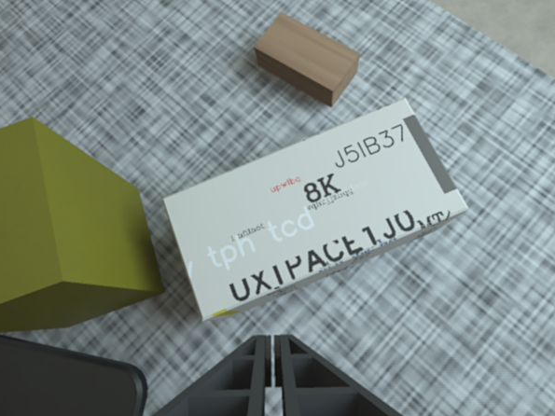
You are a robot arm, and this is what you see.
Question: what depth is the block @ (57, 234) at
Give it in centimeters.
Answer: 10.2cm

Question: what depth is the surface at (539, 45) at
Give it in centimeters.
Answer: 113.2cm

Question: what depth is the surface at (125, 283) at
Give it in centimeters.
Answer: 13.1cm

Question: what depth is the surface at (322, 148) at
Give it in centimeters.
Answer: 13.2cm

Question: what depth is the box @ (311, 211) at
Give it in centimeters.
Answer: 12.7cm

Question: what depth is the surface at (256, 278) at
Give it in centimeters.
Answer: 12.3cm

Question: hey which is further back, the surface at (219, 325) or the surface at (221, 35)
Answer: The surface at (221, 35)

